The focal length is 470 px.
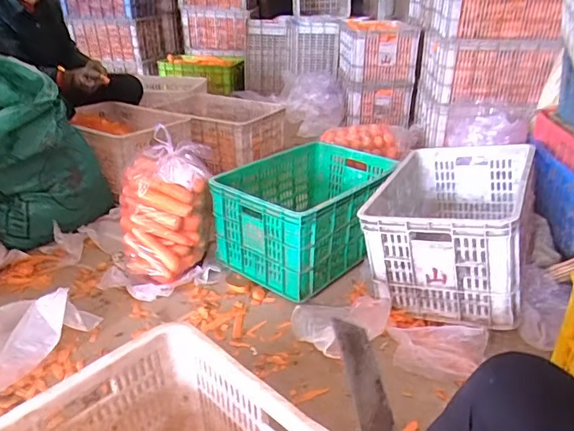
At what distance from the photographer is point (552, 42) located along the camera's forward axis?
1.779m

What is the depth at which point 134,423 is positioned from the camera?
734 millimetres

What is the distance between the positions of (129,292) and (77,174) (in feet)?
1.532

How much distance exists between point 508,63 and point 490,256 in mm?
1216

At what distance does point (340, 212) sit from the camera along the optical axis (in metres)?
1.229

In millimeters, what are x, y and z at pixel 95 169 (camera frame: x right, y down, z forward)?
(-641, -155, 1584)

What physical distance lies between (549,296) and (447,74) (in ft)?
3.805

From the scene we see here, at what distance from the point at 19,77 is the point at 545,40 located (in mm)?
1852

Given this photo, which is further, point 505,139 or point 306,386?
point 505,139

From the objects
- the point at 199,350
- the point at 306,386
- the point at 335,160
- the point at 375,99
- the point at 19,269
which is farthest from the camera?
the point at 375,99

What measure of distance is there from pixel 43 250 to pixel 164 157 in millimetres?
482

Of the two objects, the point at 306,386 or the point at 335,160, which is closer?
the point at 306,386

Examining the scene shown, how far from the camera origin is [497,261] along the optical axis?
96.7 centimetres

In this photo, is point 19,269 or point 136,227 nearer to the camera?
point 136,227

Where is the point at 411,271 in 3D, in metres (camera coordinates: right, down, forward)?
(0.290, 0.130, 1.076)

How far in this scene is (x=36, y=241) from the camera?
1415 millimetres

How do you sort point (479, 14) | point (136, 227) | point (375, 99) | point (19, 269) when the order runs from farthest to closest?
point (375, 99), point (479, 14), point (19, 269), point (136, 227)

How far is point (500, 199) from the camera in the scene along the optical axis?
139.2 centimetres

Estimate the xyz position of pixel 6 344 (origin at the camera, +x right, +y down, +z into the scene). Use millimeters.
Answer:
(-610, 280, 1043)

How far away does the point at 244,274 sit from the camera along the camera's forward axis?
4.284 feet

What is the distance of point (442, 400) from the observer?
0.934 metres

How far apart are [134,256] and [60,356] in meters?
0.298

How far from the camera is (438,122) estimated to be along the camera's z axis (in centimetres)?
200.8
